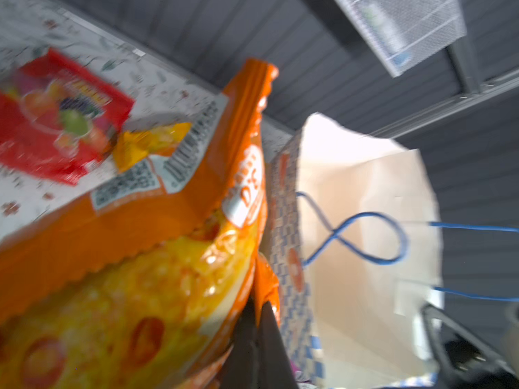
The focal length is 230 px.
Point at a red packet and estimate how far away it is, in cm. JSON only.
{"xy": [33, 118], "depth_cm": 29.2}
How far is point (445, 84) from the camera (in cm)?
65.4
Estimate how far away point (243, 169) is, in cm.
7.0
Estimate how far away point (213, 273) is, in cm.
6.7
